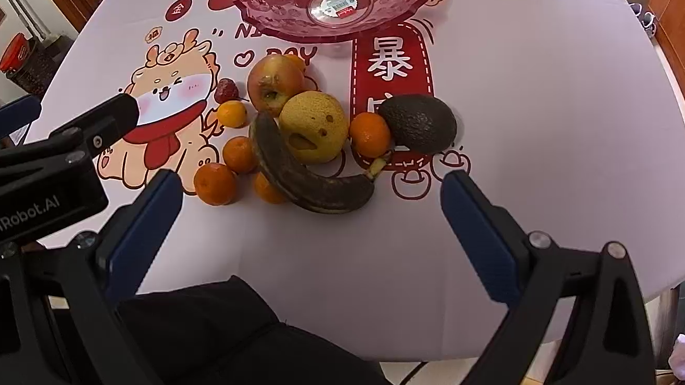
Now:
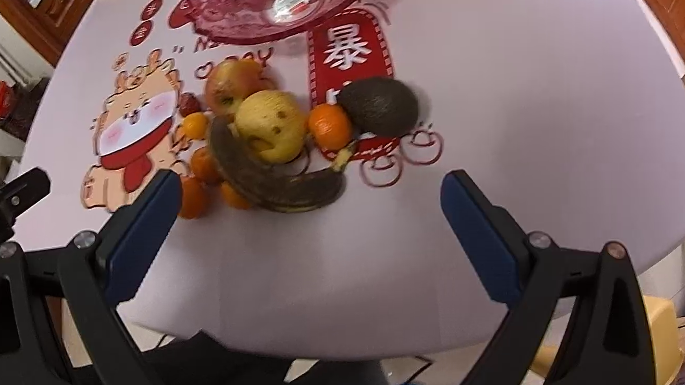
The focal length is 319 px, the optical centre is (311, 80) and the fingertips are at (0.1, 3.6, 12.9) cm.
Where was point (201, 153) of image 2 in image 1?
[237, 142]
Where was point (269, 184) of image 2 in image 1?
[307, 184]
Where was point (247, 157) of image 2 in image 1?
[288, 154]
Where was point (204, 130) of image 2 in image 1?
[241, 119]
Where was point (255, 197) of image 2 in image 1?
[292, 195]
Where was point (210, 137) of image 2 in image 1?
[254, 129]
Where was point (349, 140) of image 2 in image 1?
[385, 151]
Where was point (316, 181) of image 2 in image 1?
[350, 185]
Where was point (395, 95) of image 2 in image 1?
[437, 115]
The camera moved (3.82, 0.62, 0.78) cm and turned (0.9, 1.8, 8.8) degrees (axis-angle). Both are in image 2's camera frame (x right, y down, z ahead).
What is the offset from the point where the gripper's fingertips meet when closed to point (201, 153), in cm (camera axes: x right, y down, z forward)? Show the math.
Match in image 1: (237, 142)
Lens distortion: too large to triangulate
Depth by eye ≈ 31.3 cm
Right of the camera ≈ -11.5 cm
Down from the camera ≈ 7.6 cm
From the fingertips = (right, down, depth) − fingertips = (-11.5, 7.6, 31.3) − (0.1, 3.6, 12.9) = (-11.6, 4.0, 18.4) cm
Is that point where the fingertips would close? no
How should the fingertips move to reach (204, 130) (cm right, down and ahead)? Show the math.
Match in image 1: (241, 119)
Lens distortion: too large to triangulate
Depth by eye ≈ 34.7 cm
Right of the camera ≈ -12.2 cm
Down from the camera ≈ 5.8 cm
From the fingertips = (right, down, depth) − fingertips = (-12.2, 5.8, 34.7) − (0.1, 3.6, 12.9) = (-12.3, 2.2, 21.8) cm
Is that point where the fingertips would close? no
